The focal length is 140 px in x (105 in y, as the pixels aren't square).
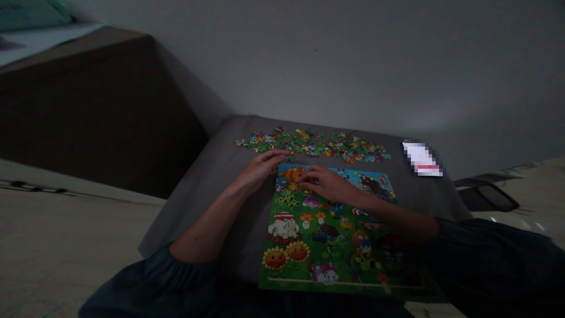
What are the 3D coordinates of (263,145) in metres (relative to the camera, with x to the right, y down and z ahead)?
(-0.066, -0.053, 0.405)

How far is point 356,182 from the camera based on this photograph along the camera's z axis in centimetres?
36.6

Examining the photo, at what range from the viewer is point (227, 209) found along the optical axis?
0.231m

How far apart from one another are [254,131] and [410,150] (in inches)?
20.85

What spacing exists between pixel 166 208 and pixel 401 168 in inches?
23.43

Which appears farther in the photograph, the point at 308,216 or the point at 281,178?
the point at 281,178

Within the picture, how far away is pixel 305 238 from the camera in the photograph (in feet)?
0.896

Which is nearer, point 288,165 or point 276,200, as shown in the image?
point 276,200

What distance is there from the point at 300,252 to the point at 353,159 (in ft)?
1.063

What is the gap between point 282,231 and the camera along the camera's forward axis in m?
0.273

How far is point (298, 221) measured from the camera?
0.957ft

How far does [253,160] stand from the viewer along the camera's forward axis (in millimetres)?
284

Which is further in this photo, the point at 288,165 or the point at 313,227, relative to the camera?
the point at 288,165

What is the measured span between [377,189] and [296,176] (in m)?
0.212

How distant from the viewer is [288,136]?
0.433 meters

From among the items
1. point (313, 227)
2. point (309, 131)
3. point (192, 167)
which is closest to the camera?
point (313, 227)

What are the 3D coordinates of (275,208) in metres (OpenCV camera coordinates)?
(-0.024, 0.139, 0.301)

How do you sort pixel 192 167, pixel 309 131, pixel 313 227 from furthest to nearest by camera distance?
1. pixel 309 131
2. pixel 192 167
3. pixel 313 227

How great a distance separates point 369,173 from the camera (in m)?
0.392

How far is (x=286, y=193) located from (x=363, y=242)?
0.194 m

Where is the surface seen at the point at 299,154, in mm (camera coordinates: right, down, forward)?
(36, -19, 402)

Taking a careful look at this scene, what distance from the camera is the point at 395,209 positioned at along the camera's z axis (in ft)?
0.743

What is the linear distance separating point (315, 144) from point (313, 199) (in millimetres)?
215
